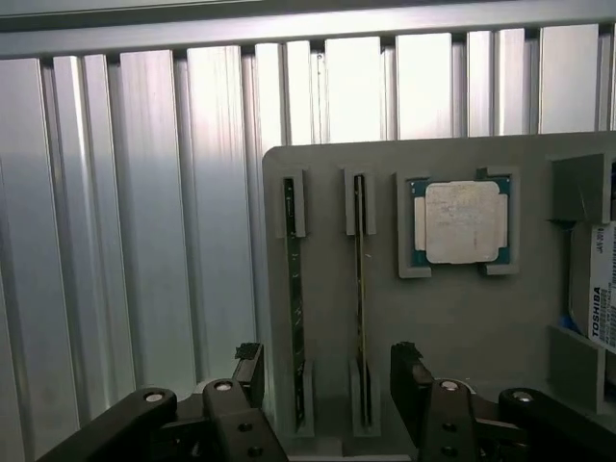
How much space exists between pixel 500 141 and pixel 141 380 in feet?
0.840

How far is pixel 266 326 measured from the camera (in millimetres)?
230

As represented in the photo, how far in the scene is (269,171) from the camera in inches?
8.44

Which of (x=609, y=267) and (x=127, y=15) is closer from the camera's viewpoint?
(x=609, y=267)

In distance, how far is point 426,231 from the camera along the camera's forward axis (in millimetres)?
199

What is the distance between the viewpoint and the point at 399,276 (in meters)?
0.205

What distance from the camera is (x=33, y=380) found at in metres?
0.239

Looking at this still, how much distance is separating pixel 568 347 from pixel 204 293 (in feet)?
0.671

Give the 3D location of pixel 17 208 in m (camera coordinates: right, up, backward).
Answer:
(-0.177, 0.017, -0.229)

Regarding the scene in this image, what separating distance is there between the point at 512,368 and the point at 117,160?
262 mm

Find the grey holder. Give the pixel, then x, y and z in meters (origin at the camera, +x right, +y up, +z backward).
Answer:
[463,326], at (0.090, -0.052, -0.217)

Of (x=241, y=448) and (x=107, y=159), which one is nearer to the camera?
(x=241, y=448)

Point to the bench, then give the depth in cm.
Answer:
(144, 241), 22.8 cm

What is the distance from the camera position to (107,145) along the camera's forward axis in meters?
0.223

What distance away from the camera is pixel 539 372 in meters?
0.218

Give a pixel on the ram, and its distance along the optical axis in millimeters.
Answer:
(295, 289), 203 millimeters

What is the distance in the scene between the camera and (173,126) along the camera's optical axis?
0.724 feet

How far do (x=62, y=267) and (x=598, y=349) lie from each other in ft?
0.973

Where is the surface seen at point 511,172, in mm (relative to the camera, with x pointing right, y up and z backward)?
(107, 33, -196)

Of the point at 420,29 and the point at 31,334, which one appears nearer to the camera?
the point at 420,29
